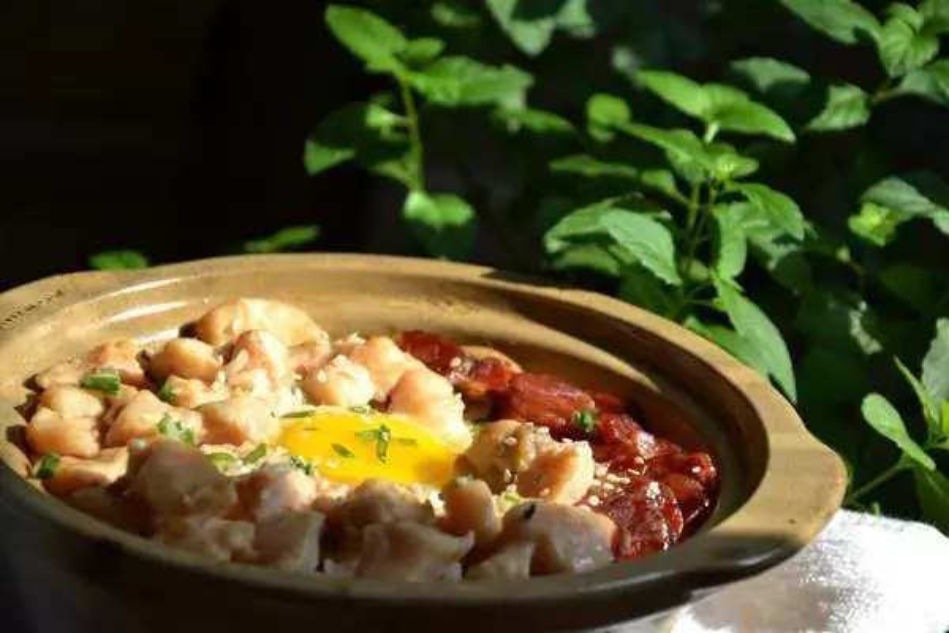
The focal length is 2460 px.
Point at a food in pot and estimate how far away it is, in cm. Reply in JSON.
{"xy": [359, 451], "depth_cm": 60.9}
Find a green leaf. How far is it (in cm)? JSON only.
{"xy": [468, 83], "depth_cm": 78.9}
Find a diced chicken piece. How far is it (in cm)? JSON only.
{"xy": [257, 318], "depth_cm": 65.5}
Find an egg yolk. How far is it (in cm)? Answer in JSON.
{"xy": [369, 448], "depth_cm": 61.0}
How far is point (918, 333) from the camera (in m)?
0.768
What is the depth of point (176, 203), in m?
1.009
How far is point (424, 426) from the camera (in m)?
0.629
